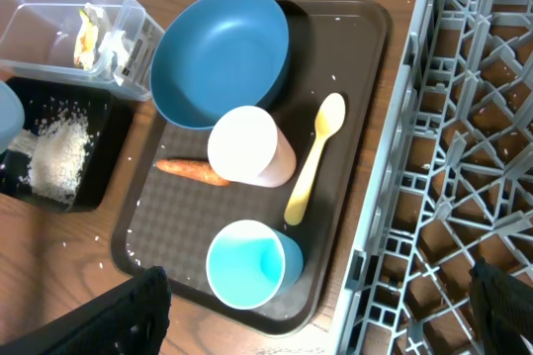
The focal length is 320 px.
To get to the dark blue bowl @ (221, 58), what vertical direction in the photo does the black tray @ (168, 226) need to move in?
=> up
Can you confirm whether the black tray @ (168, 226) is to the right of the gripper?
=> no
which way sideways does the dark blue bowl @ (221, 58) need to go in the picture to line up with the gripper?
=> right
